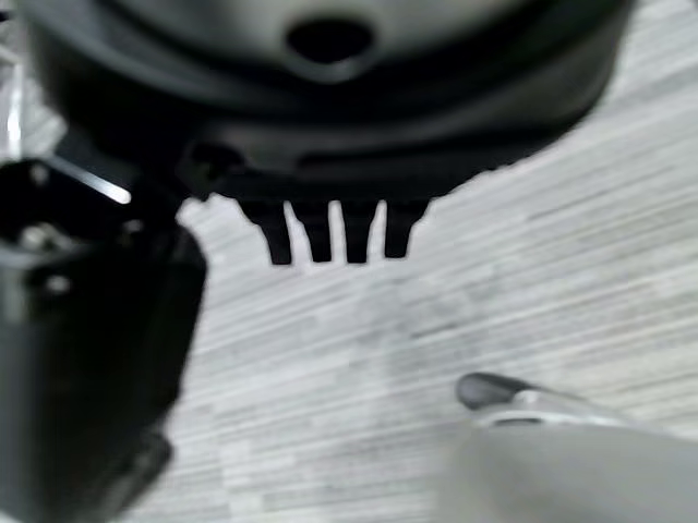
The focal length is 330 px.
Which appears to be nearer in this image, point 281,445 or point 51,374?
point 51,374

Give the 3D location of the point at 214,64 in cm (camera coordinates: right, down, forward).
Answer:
(-1.9, -3.0, 4.7)

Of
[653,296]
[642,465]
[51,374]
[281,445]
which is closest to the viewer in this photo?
[51,374]

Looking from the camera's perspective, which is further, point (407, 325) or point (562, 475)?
point (407, 325)

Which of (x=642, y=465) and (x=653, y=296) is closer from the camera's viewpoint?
(x=642, y=465)

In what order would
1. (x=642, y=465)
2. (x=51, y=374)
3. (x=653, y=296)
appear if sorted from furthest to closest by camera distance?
(x=653, y=296) → (x=642, y=465) → (x=51, y=374)

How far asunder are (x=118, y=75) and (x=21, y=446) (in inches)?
3.18

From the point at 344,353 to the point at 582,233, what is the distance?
471 mm

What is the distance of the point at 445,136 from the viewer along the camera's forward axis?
0.057 metres

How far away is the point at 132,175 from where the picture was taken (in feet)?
0.208

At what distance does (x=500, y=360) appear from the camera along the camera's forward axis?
547 millimetres

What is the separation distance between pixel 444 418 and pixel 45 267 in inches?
24.25

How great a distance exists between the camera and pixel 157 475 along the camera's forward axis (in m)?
0.116

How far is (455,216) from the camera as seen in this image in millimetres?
600

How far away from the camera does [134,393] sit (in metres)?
0.076

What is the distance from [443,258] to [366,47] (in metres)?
0.580

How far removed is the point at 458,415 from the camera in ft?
1.846

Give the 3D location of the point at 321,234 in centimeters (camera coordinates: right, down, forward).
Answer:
(-1.1, -1.6, 13.8)

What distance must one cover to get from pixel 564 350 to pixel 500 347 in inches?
3.60

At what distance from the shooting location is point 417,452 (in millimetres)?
589

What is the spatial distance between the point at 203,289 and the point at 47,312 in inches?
1.18

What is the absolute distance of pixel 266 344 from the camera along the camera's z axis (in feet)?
2.547

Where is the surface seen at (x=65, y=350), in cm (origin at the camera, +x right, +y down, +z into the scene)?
(-5.2, 1.4, 6.0)
